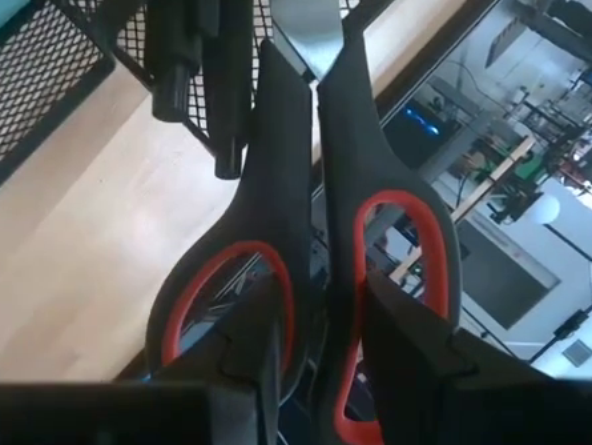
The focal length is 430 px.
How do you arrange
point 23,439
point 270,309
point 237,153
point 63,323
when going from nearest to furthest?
point 23,439 → point 270,309 → point 237,153 → point 63,323

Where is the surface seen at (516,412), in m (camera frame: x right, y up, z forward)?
(0.023, -0.019, 0.046)

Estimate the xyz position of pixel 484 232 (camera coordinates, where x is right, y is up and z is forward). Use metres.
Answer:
(1.433, -0.077, 3.400)

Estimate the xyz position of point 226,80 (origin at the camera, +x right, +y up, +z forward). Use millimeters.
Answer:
(-17, 34, 104)

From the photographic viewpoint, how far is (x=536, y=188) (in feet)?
10.480

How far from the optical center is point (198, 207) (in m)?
0.334

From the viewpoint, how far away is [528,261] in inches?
129.62

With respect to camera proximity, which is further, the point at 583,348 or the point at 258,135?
the point at 583,348

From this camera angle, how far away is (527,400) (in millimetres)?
44

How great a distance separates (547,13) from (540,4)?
0.283ft

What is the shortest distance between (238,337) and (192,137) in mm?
218

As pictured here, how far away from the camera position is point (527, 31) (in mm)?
3333

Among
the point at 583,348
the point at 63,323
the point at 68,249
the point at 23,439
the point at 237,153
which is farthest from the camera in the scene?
the point at 583,348

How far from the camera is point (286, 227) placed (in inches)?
3.84

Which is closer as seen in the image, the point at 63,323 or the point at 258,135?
the point at 258,135

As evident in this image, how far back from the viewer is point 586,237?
320.5cm

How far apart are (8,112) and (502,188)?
3.471m

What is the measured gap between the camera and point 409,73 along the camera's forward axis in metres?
0.432

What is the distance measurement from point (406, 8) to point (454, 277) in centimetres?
31.2

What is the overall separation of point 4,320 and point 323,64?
256 mm

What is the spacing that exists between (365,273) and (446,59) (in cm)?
40.4

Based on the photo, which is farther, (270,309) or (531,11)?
(531,11)

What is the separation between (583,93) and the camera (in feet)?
10.580
